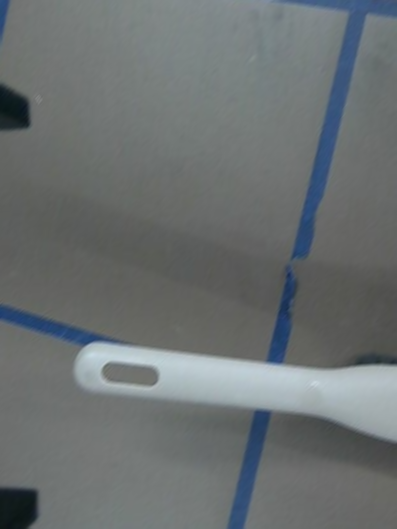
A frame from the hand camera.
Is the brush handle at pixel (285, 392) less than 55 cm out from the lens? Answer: Yes
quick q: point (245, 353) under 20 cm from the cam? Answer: No
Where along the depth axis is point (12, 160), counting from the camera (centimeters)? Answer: 40.6 cm
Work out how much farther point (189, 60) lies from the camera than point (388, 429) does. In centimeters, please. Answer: 8.7 cm
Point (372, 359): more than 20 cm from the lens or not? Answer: Yes
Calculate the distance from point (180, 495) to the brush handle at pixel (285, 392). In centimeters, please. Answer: 12.9 cm
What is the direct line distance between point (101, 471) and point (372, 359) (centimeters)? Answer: 18.7 cm
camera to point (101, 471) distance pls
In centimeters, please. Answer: 38.5 cm
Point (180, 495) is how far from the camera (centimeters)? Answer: 36.8 cm
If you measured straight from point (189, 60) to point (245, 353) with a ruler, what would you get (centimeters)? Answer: 18.6 cm
